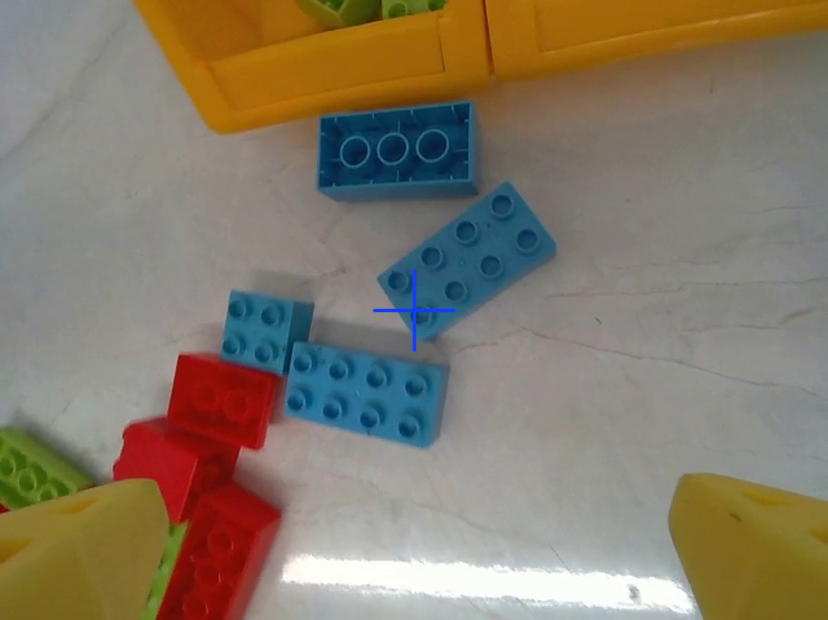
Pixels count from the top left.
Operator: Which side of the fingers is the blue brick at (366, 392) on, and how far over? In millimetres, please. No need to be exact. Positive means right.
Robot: -18
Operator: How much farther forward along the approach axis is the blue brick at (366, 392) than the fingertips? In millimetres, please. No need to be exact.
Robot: 100
